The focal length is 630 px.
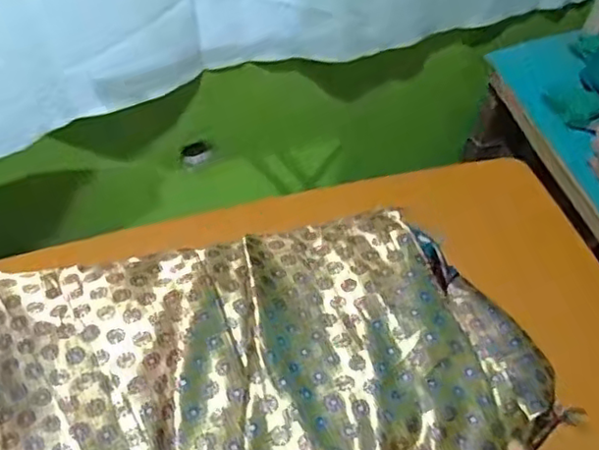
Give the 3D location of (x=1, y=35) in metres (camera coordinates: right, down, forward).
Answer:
(-0.353, -0.224, 0.765)

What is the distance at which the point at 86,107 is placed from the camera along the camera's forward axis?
35.97 inches

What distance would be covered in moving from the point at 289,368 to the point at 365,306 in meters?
0.091

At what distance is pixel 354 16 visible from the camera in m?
0.937

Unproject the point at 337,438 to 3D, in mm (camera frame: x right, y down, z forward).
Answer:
(30, 167, 488)

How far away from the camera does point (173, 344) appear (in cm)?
53.0

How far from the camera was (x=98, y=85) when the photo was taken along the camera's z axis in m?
0.900

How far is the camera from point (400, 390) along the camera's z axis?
51.3 cm

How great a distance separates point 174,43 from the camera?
908 millimetres

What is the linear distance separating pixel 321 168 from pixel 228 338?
74.2 cm

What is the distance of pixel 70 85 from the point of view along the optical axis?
87.2cm

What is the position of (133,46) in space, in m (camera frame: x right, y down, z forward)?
(-0.228, -0.244, 0.881)

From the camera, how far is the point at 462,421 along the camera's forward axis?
51.2cm

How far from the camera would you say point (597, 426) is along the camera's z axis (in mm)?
768

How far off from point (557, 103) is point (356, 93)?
35.5 centimetres

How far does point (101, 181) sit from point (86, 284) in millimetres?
556
